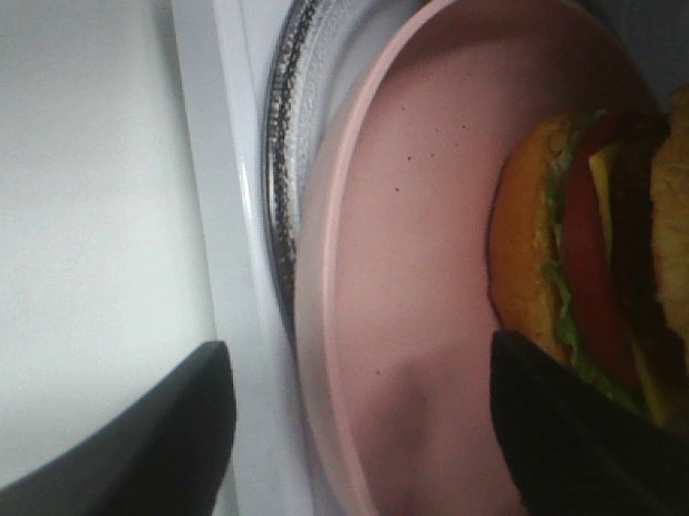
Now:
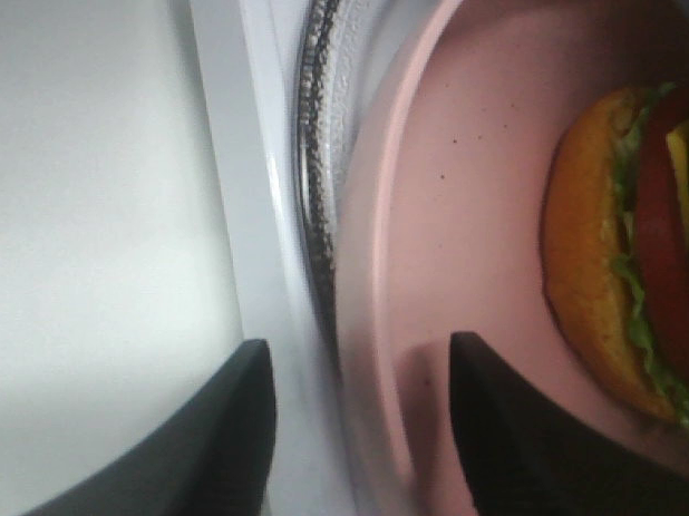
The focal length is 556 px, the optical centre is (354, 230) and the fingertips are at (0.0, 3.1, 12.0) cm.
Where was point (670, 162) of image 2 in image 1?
[593, 180]
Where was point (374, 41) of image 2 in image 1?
[339, 67]
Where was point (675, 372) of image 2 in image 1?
[597, 367]
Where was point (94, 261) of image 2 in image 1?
[79, 262]
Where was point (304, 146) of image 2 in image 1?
[272, 161]
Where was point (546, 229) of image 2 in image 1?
[491, 238]
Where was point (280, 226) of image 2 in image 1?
[249, 231]
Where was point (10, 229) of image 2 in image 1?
[3, 228]
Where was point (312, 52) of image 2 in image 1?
[281, 79]
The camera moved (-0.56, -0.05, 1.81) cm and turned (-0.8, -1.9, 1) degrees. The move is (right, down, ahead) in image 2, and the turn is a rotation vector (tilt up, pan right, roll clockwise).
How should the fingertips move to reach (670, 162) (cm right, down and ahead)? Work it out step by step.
Match in image 1: (593, 180)
Lens distortion: small
Without the rotation = (593, 180) rotated by (0.8, 1.9, -1) degrees = (615, 167)
Parallax in x = 615 - 670 = -55 px
Pixels from centre = 615 - 354 = 261 px
Depth = (focal length · move right - pixels from centre · move ahead) / parallax = (556 · (-0.56) - 261 · 1.81) / (-55) = (-311.36 - 472.41) / (-55) = -783.77 / (-55) = 14.3 cm
Right of the camera = (x - centre x) · depth / focal length = (670 - 354) · 14.3 / 556 = 8.1 cm
Down from the camera = (y - centre y) · depth / focal length = (162 - 230) · 14.3 / 556 = -1.7 cm
From the fingertips = (right, down, depth) - fingertips = (8.1, -1.7, 14.3) - (0.0, 3.1, 12.0) = (8.1, -4.8, 2.3) cm
Is that point where the fingertips would close? no
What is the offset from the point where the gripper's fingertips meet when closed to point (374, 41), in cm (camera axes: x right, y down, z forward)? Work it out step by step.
Match in image 1: (339, 67)
Lens distortion: small
Without the rotation = (339, 67) rotated by (0.8, 1.9, -1) degrees = (354, 59)
Parallax in x = 354 - 374 = -20 px
Pixels from centre = 354 - 354 = 0 px
Depth = (focal length · move right - pixels from centre · move ahead) / parallax = (556 · (-0.56) - 0 · 1.81) / (-20) = (-311.36 - 0) / (-20) = -311.36 / (-20) = 15.6 cm
Right of the camera = (x - centre x) · depth / focal length = (374 - 354) · 15.6 / 556 = 0.6 cm
Down from the camera = (y - centre y) · depth / focal length = (41 - 230) · 15.6 / 556 = -5.3 cm
From the fingertips = (right, down, depth) - fingertips = (0.6, -5.3, 15.6) - (0.0, 3.1, 12.0) = (0.6, -8.4, 3.6) cm
Is that point where the fingertips would close? no
